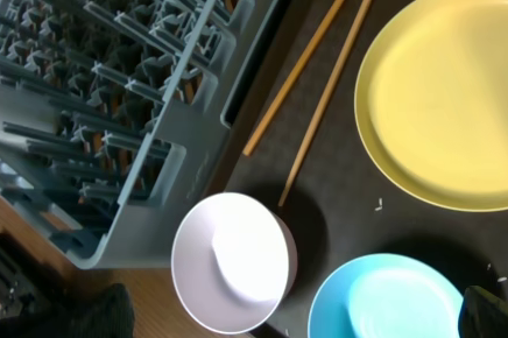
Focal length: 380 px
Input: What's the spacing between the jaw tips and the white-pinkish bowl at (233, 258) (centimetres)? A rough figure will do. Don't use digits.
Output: twenty-eight centimetres
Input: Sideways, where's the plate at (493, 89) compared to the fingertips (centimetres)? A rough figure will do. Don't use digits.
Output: sixteen centimetres to the right
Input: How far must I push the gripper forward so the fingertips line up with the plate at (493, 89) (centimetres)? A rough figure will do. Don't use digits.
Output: twenty-three centimetres
